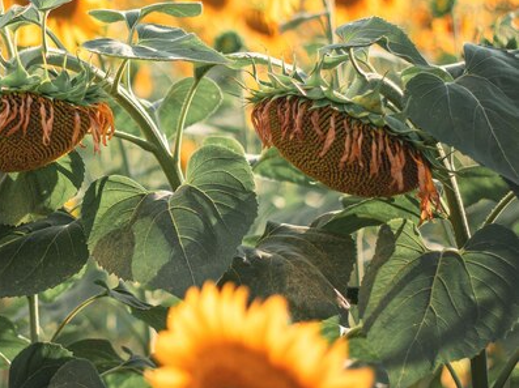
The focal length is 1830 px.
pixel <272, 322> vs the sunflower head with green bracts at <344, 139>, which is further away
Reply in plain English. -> In terms of distance to the camera, between pixel <272, 322> and the sunflower head with green bracts at <344, 139> the larger belongs to the sunflower head with green bracts at <344, 139>.
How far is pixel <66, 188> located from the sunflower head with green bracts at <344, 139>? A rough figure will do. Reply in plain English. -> In the real scene, pixel <66, 188> and the sunflower head with green bracts at <344, 139> are separated by 0.3 m, point to point.
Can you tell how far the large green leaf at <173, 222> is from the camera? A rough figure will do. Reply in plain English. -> Relative to the camera, the large green leaf at <173, 222> sits at a depth of 1.7 m.
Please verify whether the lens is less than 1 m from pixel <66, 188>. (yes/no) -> no
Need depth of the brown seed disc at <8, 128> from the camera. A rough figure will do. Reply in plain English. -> The brown seed disc at <8, 128> lies at roughly 1.7 m from the camera.
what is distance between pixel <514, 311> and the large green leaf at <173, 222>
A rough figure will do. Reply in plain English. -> Measured in 3D, the distance from pixel <514, 311> to the large green leaf at <173, 222> is 0.3 m.
